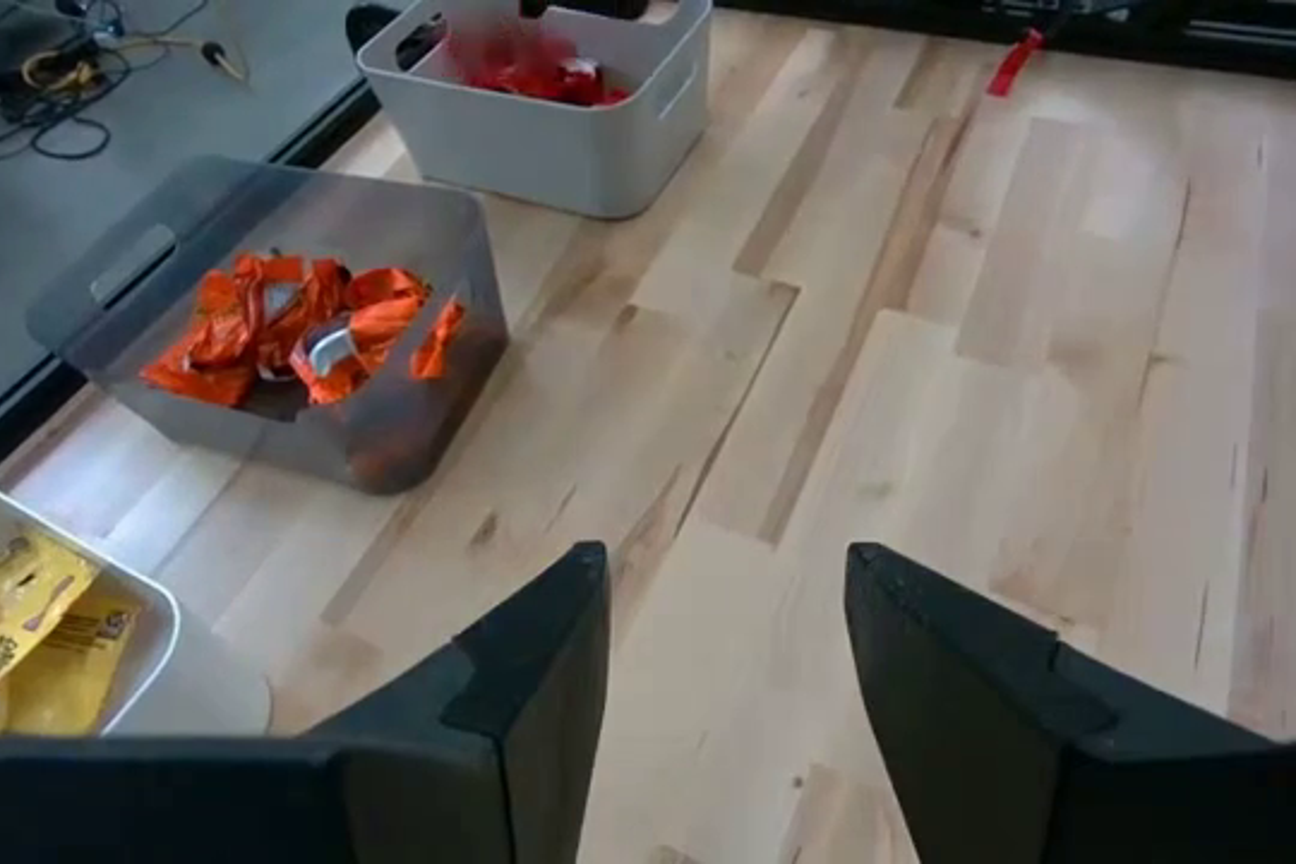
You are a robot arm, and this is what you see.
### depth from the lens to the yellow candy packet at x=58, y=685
Around 32.2 centimeters.

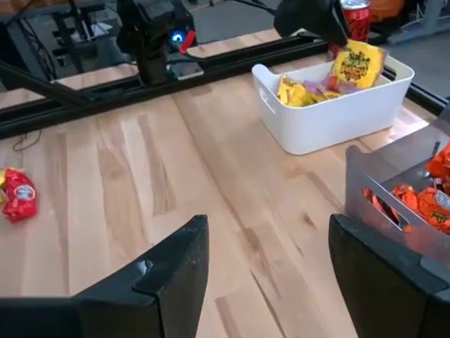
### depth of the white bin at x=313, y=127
Around 41.2 centimeters.

